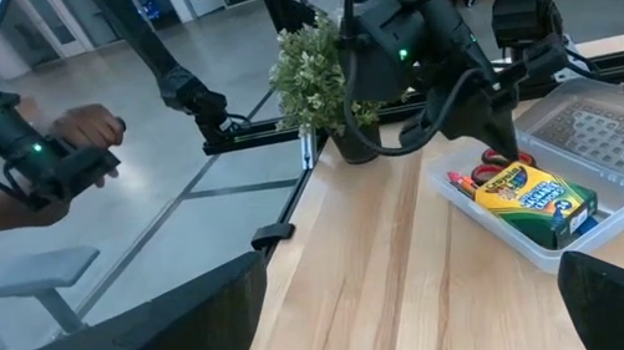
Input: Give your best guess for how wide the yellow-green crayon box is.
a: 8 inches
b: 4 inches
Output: b
